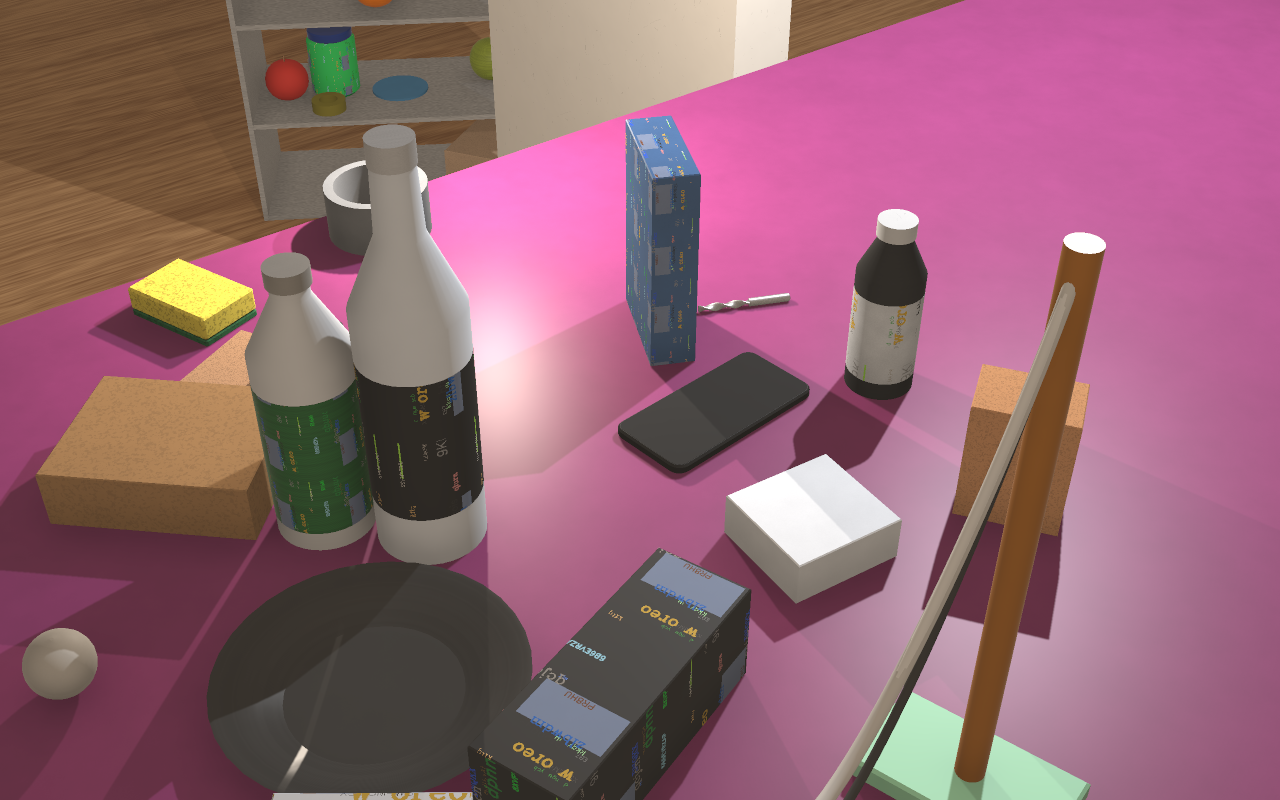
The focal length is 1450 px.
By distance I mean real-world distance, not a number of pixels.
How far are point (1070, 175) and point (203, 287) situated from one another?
0.82m

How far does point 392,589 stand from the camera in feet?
3.10

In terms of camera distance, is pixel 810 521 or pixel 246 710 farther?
pixel 810 521

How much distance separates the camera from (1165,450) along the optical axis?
1084 millimetres

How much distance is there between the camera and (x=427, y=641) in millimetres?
922

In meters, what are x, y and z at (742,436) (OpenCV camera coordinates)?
(0.077, 0.027, 1.091)

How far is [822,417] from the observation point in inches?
43.89

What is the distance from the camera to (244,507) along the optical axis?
984 mm

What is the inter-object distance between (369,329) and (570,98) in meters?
1.38

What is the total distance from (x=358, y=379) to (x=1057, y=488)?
18.55 inches

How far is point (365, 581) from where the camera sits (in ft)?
3.10

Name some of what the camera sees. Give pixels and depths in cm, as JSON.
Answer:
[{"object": "plate", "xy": [366, 680], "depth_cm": 89.6}]

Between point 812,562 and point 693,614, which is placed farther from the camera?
point 812,562

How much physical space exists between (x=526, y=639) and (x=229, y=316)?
454mm

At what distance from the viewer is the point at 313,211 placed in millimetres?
2603

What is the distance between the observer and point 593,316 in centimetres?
122.5

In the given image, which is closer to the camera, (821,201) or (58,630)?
(58,630)

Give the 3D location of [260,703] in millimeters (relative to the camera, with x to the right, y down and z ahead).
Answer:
(-229, 183, 874)
